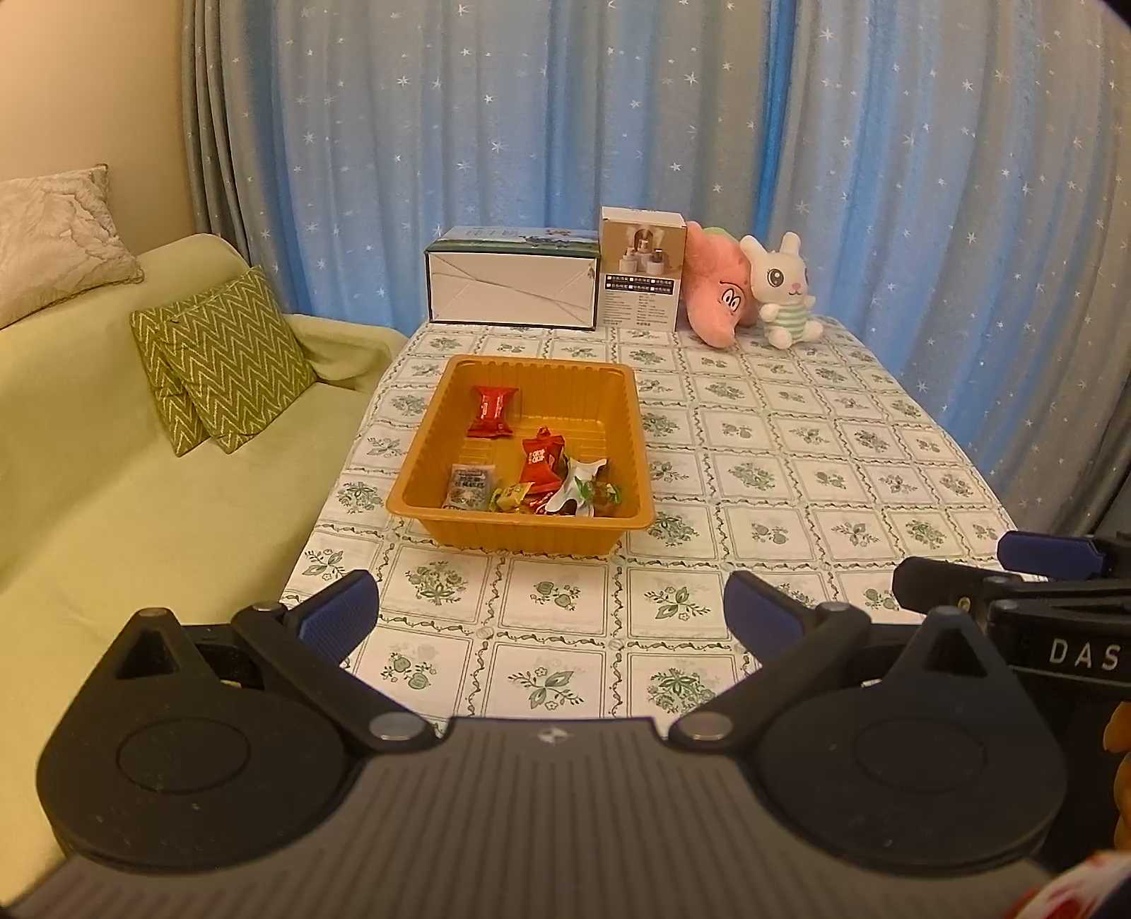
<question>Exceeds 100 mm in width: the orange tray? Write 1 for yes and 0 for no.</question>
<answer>1</answer>
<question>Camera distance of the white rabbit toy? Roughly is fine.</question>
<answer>759 mm.</answer>
